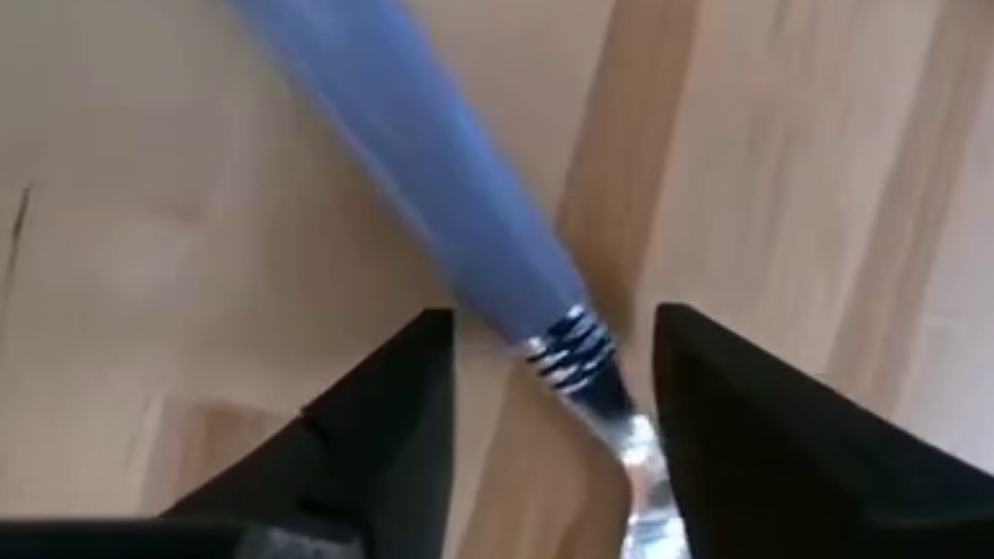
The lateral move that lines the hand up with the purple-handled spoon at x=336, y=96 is 2.8 cm left.
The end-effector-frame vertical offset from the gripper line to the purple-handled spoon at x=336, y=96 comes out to 3.2 cm up.
